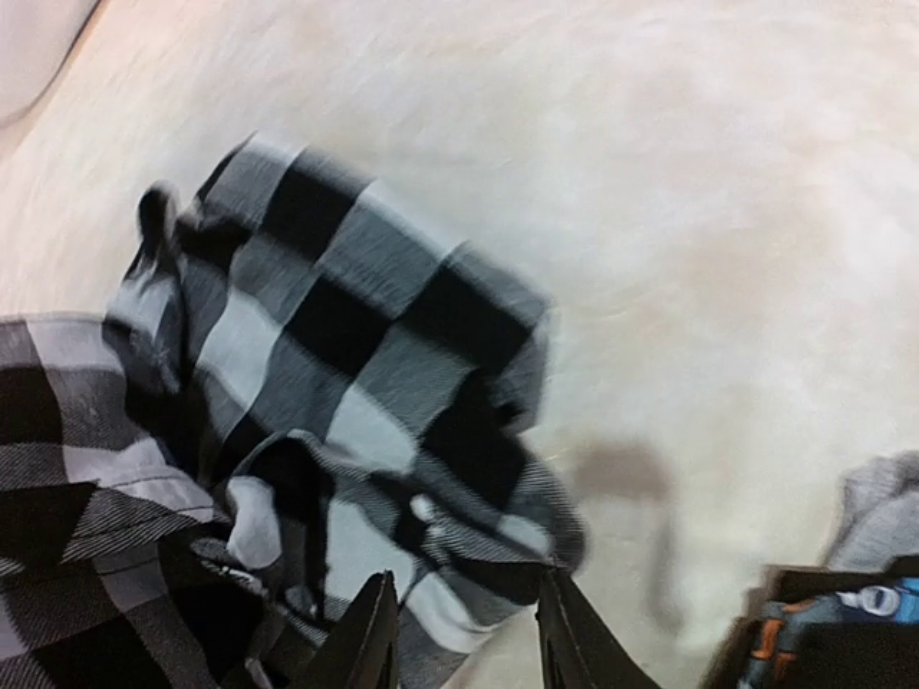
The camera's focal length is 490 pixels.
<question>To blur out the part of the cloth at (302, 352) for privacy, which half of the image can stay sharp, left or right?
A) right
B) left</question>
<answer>A) right</answer>
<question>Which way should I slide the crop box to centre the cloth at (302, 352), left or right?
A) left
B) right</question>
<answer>A) left</answer>
